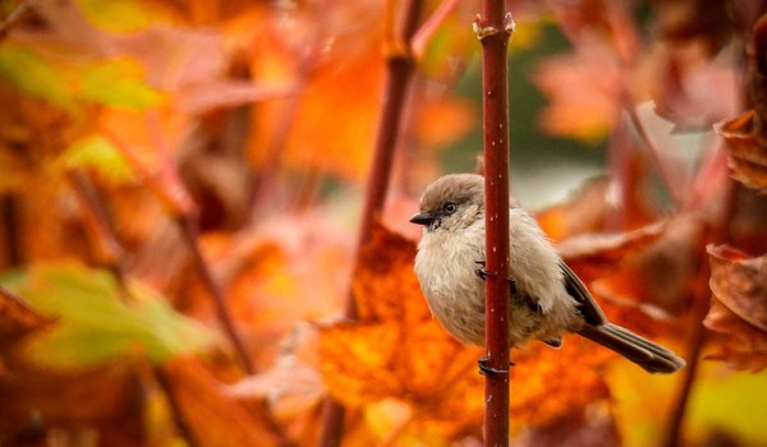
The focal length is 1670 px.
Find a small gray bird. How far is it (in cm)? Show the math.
Pixel: (526, 273)
Edge pixels: (410, 217), (674, 371)
Size in the image = √((674 − 410)² + (371 − 217)²) = 306 px
Actual size ≈ 9.0 cm
Depth = focal length × actual size / size in the image = 1670 × 9.0 / 306 = 49.1 cm
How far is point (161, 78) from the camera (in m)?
0.540
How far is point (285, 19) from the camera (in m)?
0.640
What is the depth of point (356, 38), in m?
0.601
